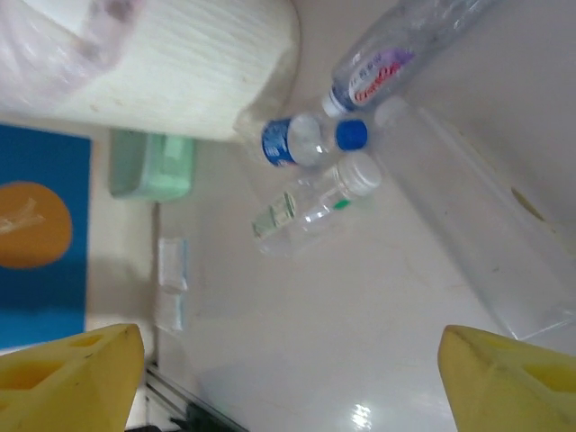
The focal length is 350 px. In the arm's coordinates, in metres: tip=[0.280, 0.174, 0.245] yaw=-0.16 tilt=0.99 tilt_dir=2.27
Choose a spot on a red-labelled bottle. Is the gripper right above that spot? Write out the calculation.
Red-labelled bottle: pixel (378, 76)
Where the gripper would land: (522, 293)
Error right in the image: about -0.095 m
Error up in the image: about 0.175 m
Image right, in the arm's axes = (cos(yaw), sin(yaw)) = (cos(-0.16), sin(-0.16)) = (0.987, -0.159)
Image up, in the arm's axes = (-sin(yaw), cos(yaw)) = (0.159, 0.987)
Move = error right * image right + error up * image up = -0.095 * (0.987, -0.159) + 0.175 * (0.159, 0.987) = (-0.066, 0.188) m
New position = tip + move = (0.280, 0.174) + (-0.066, 0.188) = (0.214, 0.362) m
Distance to move = sqrt((-0.066)^2 + 0.188^2) = 0.199 m
Lined up (within 0.02 m)? 0.199 >= 0.02, so no
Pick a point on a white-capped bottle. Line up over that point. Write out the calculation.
White-capped bottle: pixel (315, 202)
Where the gripper would land: (522, 293)
Error right in the image: about -0.171 m
Error up in the image: about 0.073 m
Image right, in the arm's axes = (cos(yaw), sin(yaw)) = (cos(-0.16), sin(-0.16)) = (0.987, -0.159)
Image up, in the arm's axes = (-sin(yaw), cos(yaw)) = (0.159, 0.987)
Move = error right * image right + error up * image up = -0.171 * (0.987, -0.159) + 0.073 * (0.159, 0.987) = (-0.157, 0.099) m
New position = tip + move = (0.280, 0.174) + (-0.157, 0.099) = (0.123, 0.273) m
Distance to move = sqrt((-0.157)^2 + 0.099^2) = 0.186 m
Lined up to begin with (within 0.02 m)? 0.186 >= 0.02, so no
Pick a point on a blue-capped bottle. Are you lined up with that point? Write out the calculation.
Blue-capped bottle: pixel (306, 139)
Where the gripper would land: (522, 293)
Error right in the image: about -0.186 m
Error up in the image: about 0.141 m
Image right, in the arm's axes = (cos(yaw), sin(yaw)) = (cos(-0.16), sin(-0.16)) = (0.987, -0.159)
Image up, in the arm's axes = (-sin(yaw), cos(yaw)) = (0.159, 0.987)
Move = error right * image right + error up * image up = -0.186 * (0.987, -0.159) + 0.141 * (0.159, 0.987) = (-0.161, 0.169) m
New position = tip + move = (0.280, 0.174) + (-0.161, 0.169) = (0.119, 0.343) m
Distance to move = sqrt((-0.161)^2 + 0.169^2) = 0.233 m
Lined up (within 0.02 m)? 0.233 >= 0.02, so no
